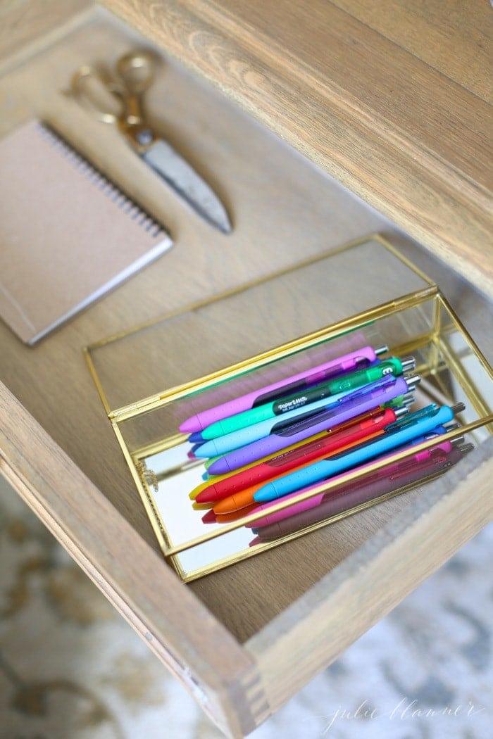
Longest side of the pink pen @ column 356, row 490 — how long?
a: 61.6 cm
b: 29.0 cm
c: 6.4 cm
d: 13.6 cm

d: 13.6 cm

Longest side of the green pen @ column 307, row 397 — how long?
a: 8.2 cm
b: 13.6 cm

b: 13.6 cm

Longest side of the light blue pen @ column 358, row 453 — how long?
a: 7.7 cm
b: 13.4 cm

b: 13.4 cm

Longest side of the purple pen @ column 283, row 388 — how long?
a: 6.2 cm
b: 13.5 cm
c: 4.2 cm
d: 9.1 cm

b: 13.5 cm

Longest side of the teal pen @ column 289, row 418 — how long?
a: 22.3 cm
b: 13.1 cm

b: 13.1 cm

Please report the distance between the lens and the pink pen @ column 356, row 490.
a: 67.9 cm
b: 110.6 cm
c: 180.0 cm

a: 67.9 cm

